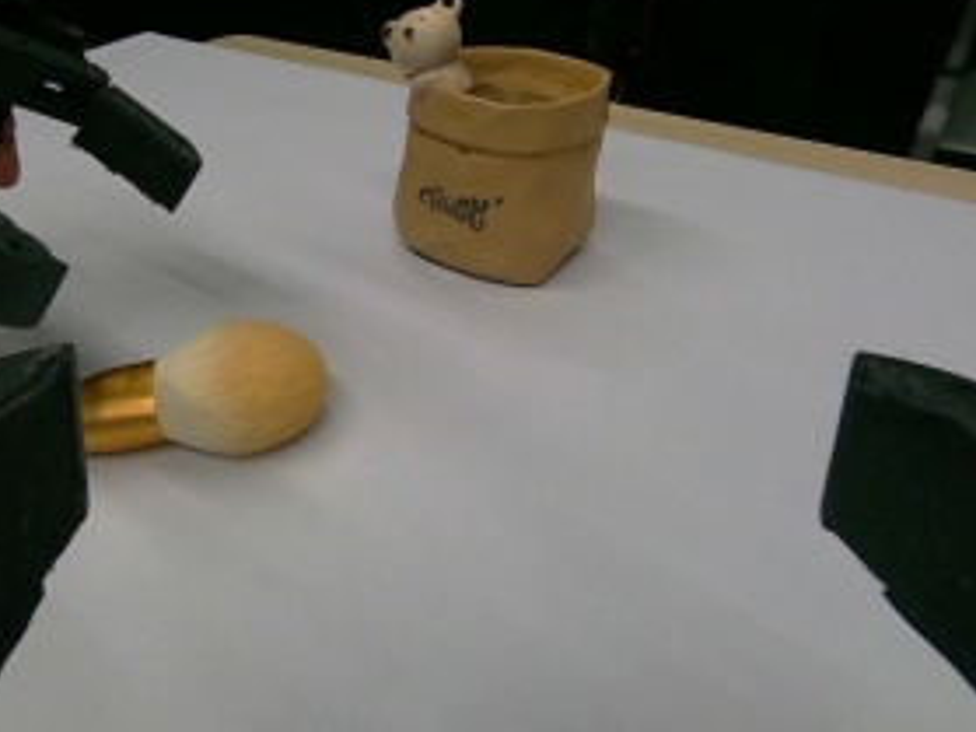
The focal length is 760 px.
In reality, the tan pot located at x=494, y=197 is 7.3 centimeters wide.
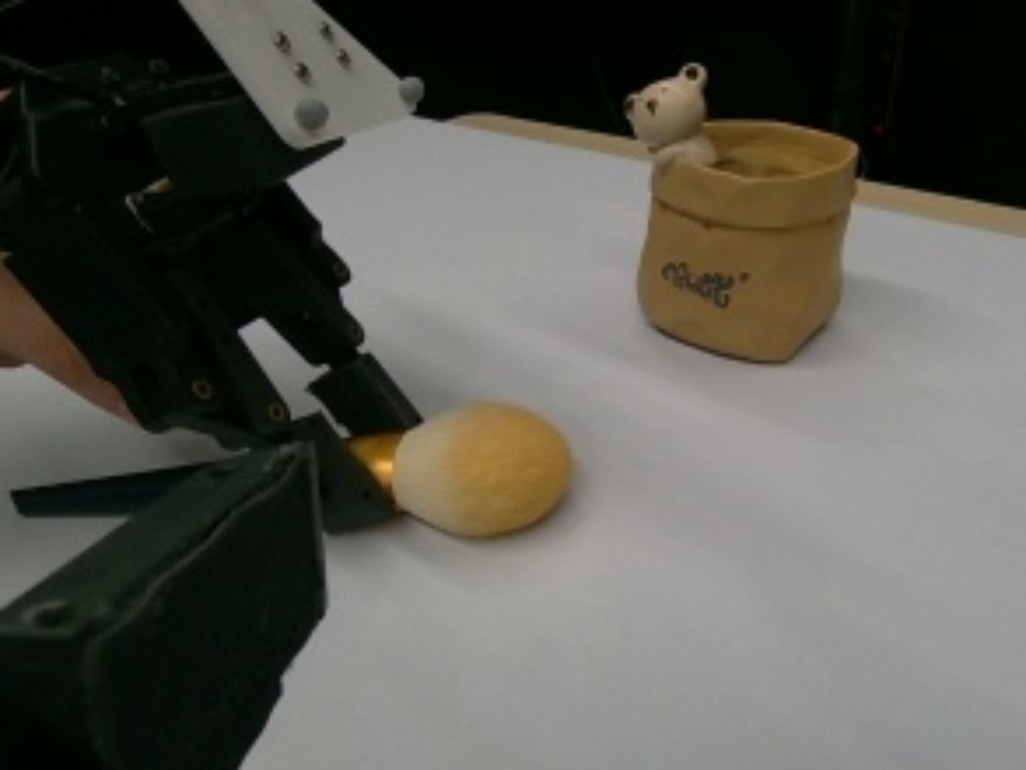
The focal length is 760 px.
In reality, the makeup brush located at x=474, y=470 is 3.8 centimeters wide.
